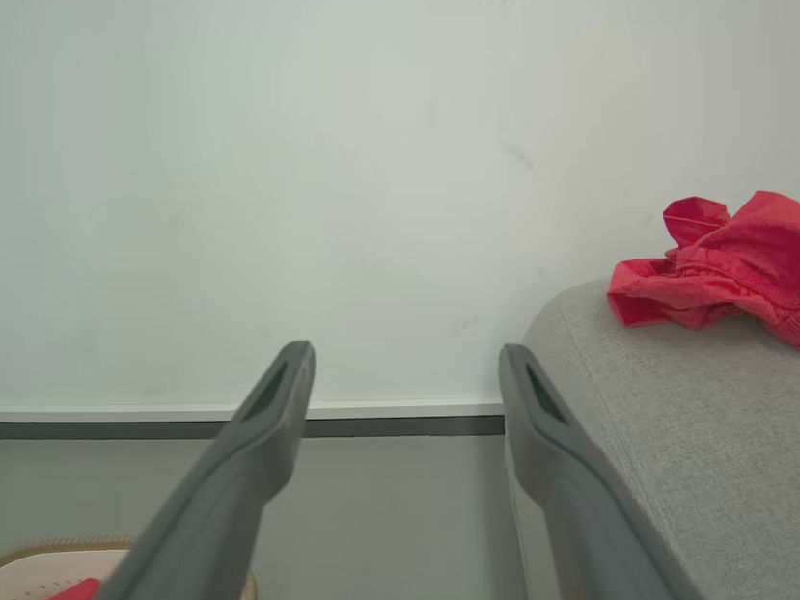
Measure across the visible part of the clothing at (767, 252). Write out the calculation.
True size: about 8.3 cm
Edges: (758, 317), (776, 194)
Size in pixels = sqrt((776 - 758)^2 + (317 - 194)^2) = 124 px
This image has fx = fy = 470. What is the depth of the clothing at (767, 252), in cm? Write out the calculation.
Depth = focal length * true size / size in pixels = 470 * 8.3 / 124 = 31.5 cm
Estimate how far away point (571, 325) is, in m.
0.423
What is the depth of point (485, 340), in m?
0.672
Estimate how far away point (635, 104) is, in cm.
50.9
